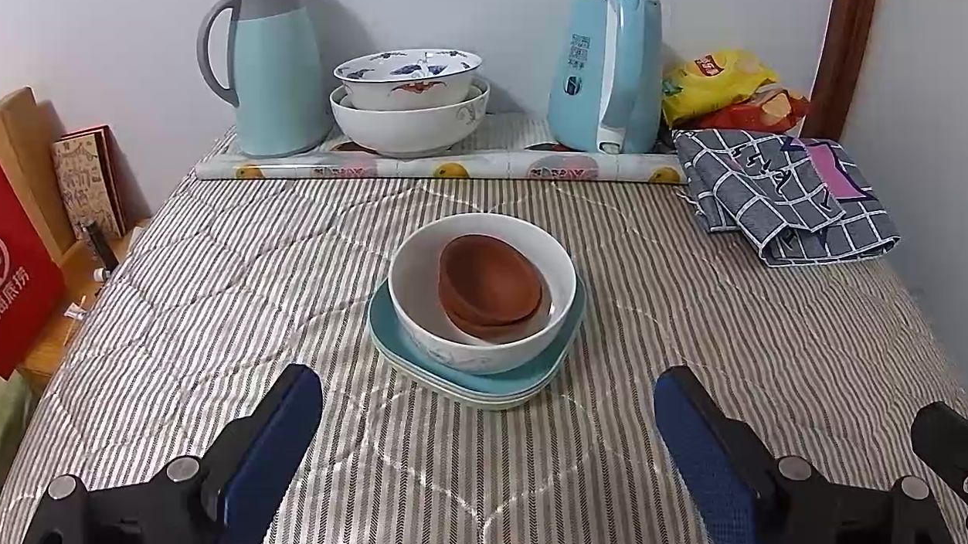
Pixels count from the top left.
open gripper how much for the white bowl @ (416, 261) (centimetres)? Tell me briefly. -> Just about 11.9 cm.
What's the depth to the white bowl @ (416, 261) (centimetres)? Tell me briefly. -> 32.0 cm from the camera.
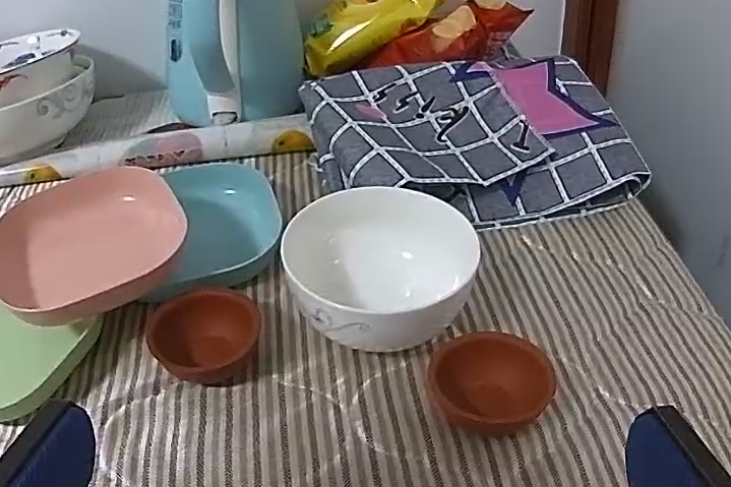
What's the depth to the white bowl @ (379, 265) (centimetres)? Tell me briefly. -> 42.7 cm from the camera.
